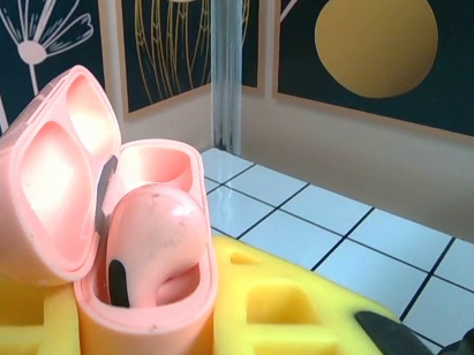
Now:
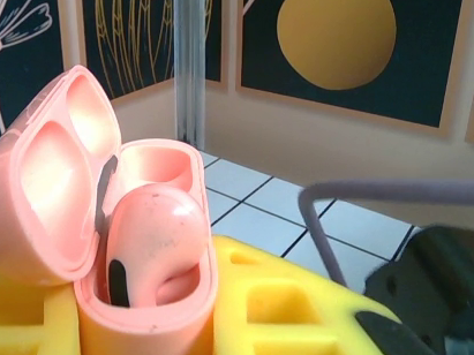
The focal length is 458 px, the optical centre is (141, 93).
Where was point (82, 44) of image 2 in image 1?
[122, 52]
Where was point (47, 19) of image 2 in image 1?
[89, 28]
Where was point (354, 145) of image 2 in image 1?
[393, 154]
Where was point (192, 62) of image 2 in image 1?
[228, 68]
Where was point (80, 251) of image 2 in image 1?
on the gripper
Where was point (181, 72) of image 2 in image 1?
[218, 77]
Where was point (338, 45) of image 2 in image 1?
[377, 53]
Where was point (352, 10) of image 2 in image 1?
[392, 19]
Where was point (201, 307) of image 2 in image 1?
on the gripper
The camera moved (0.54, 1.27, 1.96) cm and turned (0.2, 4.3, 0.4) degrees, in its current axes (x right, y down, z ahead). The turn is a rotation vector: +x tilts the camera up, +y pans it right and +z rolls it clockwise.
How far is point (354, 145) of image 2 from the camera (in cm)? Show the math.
Match in image 1: (393, 154)
Lens distortion: small
Without the rotation = (393, 154) rotated by (-0.2, -4.3, -0.4) degrees = (350, 152)
Parallax in y = 152 - 145 = 7 px, too small to triangulate
Estimated depth ≈ 69.5 cm
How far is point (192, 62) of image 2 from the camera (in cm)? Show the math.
Match in image 1: (228, 68)
Lens distortion: small
Without the rotation = (228, 68) rotated by (-0.2, -4.3, -0.4) degrees = (193, 69)
Parallax in y = 69 - 62 = 7 px, too small to triangulate
Estimated depth ≈ 84.9 cm
